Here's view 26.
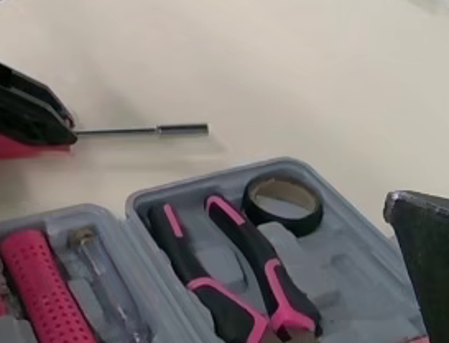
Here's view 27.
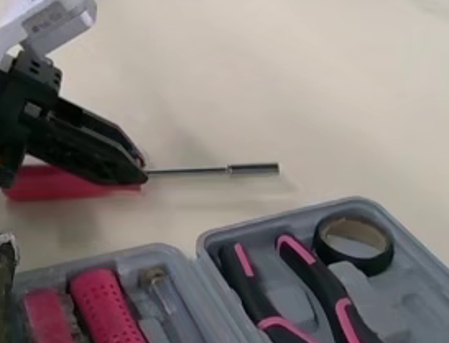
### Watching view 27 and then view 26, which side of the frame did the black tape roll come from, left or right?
right

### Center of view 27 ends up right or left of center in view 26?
left

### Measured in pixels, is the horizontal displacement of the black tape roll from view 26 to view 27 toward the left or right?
right

